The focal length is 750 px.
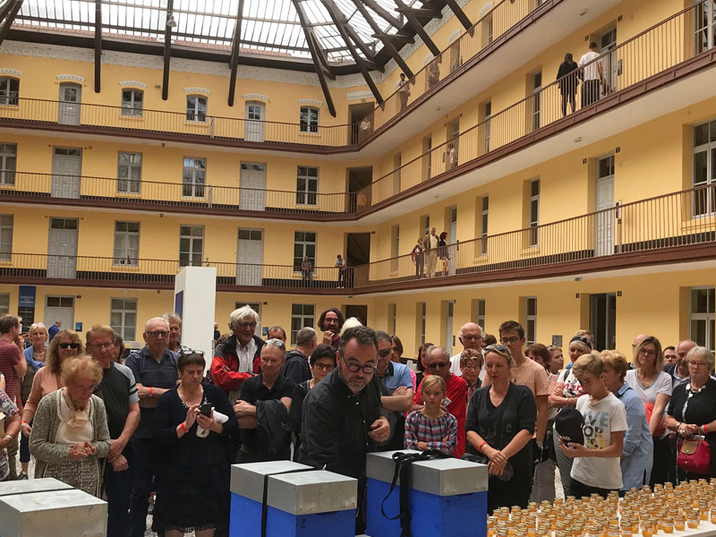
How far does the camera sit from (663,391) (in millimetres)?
7341

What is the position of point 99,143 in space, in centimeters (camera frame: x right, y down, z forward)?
(-1075, -519, 3128)

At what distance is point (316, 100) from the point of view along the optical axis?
34.1 metres

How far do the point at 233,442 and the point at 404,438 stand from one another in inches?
61.0

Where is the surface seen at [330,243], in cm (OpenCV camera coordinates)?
(-123, -110, 3368)

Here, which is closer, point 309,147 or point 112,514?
point 112,514

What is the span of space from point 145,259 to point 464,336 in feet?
84.4

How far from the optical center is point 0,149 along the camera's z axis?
3055 cm

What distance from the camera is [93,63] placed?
105 feet

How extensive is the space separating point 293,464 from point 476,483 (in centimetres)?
96

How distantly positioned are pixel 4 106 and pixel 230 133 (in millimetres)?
9071

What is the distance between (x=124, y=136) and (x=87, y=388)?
1067 inches

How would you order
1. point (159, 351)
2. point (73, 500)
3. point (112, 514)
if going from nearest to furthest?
point (73, 500) → point (112, 514) → point (159, 351)

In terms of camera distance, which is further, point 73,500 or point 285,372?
point 285,372

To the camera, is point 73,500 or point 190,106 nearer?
point 73,500

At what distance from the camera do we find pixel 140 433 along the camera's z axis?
650 centimetres

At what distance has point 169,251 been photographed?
3176cm

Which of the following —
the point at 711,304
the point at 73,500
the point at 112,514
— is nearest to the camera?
the point at 73,500

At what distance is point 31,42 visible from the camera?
3102 cm

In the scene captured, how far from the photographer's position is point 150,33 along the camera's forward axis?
3226 cm

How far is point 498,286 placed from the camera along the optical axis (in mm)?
23119

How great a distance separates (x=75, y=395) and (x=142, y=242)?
27231mm

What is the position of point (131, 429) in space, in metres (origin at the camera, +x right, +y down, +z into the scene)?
(-1.84, 1.30, 6.04)
